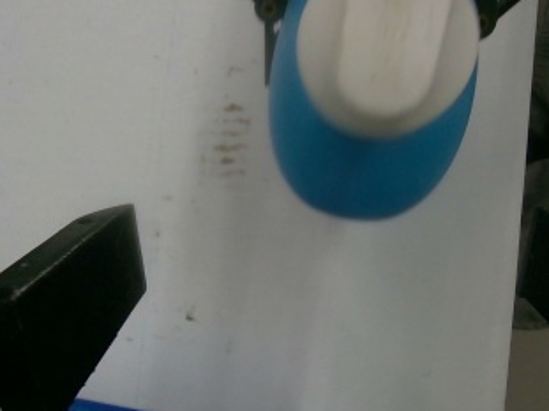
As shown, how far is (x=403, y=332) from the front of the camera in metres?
0.297

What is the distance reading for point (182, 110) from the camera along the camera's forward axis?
33.3 cm

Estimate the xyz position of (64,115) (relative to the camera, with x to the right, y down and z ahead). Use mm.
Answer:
(-188, -81, 350)

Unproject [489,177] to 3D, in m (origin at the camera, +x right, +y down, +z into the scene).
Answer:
(0.169, -0.022, 0.292)

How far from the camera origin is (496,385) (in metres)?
0.285

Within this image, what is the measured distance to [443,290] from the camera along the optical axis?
0.294m

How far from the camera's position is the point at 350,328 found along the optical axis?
11.93 inches

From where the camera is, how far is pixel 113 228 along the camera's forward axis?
8.3cm

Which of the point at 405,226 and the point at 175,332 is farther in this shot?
the point at 175,332

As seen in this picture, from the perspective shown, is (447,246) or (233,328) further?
(233,328)

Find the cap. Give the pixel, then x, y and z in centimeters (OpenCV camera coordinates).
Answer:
[389,53], at (2.0, -2.6, 6.5)

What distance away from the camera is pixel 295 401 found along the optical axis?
307 mm

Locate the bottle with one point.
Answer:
(368, 170)

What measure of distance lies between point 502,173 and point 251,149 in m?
0.201

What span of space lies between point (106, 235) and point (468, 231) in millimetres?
283

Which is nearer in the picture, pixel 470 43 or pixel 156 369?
pixel 470 43

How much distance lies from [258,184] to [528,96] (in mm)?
226

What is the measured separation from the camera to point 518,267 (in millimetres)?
290
